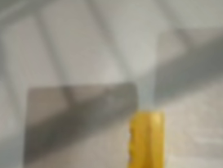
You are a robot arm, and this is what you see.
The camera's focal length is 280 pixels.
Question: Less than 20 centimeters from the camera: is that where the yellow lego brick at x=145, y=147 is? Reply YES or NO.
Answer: YES.

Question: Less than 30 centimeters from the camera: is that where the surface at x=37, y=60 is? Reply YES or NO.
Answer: YES.

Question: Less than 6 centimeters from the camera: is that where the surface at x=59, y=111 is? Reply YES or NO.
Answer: NO.

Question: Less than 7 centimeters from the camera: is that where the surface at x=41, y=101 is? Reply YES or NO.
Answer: NO.

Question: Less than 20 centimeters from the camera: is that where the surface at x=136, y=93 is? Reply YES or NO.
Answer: YES.

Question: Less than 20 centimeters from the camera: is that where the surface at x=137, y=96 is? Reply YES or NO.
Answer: YES.

